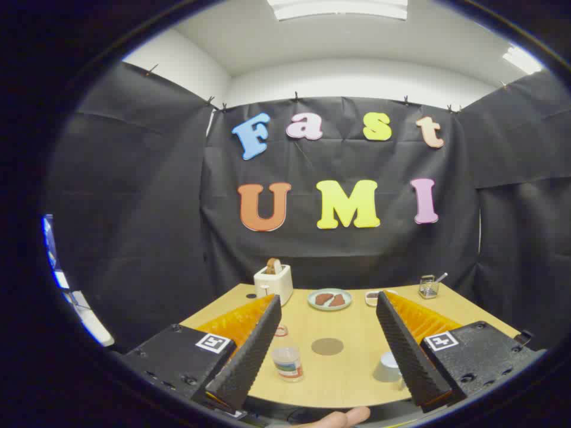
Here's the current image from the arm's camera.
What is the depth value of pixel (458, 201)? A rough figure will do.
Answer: 851 mm.
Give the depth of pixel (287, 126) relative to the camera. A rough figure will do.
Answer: 1159 mm.
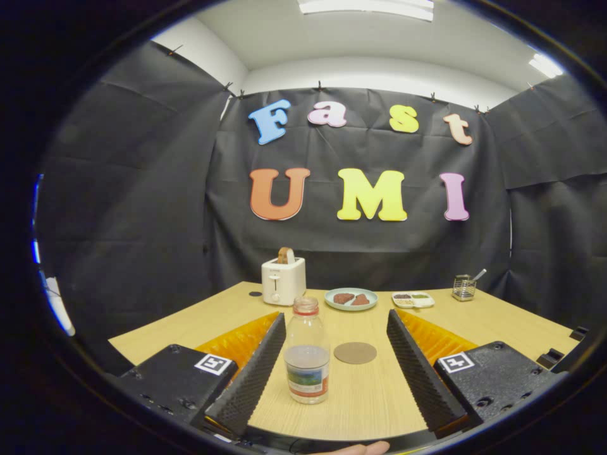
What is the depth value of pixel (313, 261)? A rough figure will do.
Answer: 942 mm.
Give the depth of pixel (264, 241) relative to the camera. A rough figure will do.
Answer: 996 mm.
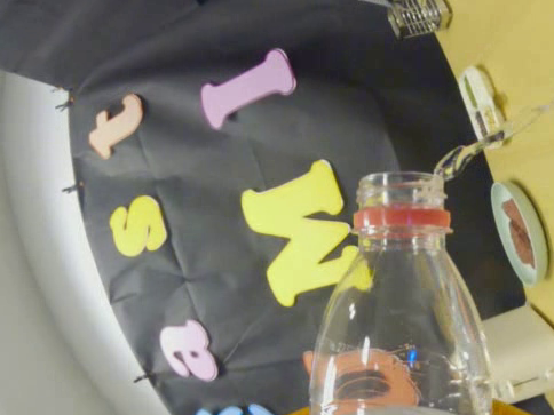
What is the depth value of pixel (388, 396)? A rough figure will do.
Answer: 82 mm.
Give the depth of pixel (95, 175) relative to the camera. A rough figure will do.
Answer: 1329 mm.
